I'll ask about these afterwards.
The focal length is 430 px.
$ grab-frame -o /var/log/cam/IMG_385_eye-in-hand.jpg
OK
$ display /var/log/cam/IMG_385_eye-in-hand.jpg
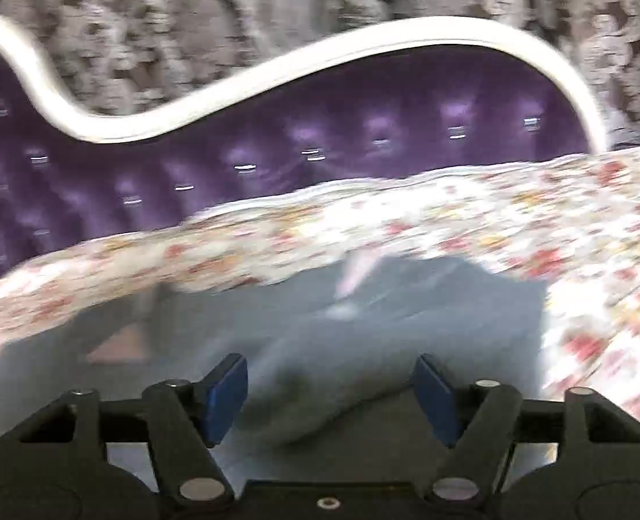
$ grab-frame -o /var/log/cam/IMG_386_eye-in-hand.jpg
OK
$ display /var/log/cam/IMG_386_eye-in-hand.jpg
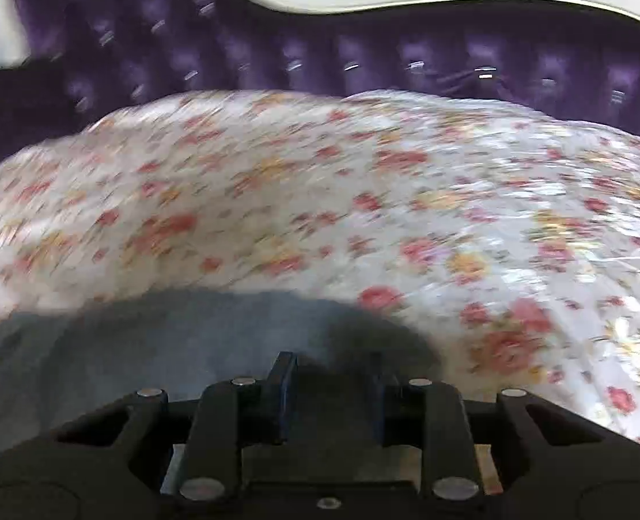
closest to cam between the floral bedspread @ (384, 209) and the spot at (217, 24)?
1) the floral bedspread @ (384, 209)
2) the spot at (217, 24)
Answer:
1
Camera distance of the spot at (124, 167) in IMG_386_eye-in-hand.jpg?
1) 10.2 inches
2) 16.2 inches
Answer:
2
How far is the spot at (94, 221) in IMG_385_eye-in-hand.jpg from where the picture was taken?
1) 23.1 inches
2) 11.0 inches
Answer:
1
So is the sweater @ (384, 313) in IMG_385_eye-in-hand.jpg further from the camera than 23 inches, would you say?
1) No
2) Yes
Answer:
1
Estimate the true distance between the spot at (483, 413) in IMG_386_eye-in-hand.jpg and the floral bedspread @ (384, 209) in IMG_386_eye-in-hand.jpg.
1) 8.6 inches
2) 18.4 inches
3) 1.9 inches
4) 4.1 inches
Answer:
1
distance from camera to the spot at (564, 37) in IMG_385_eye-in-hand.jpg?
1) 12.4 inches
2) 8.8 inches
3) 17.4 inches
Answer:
3
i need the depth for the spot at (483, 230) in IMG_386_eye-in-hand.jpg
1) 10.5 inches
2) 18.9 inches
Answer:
1
